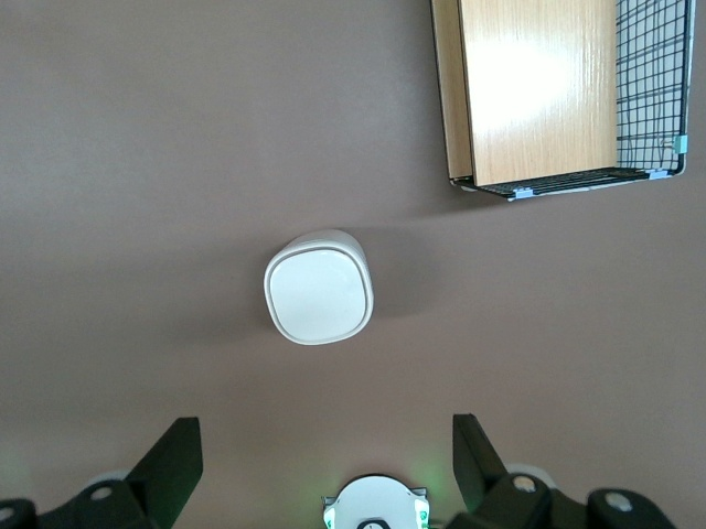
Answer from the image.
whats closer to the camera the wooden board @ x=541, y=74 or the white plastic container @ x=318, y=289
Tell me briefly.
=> Looks like the wooden board.
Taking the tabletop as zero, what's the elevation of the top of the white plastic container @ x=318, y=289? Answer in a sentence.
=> It reaches 0.142 m.
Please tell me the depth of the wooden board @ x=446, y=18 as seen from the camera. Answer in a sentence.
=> It's about 0.556 m away.
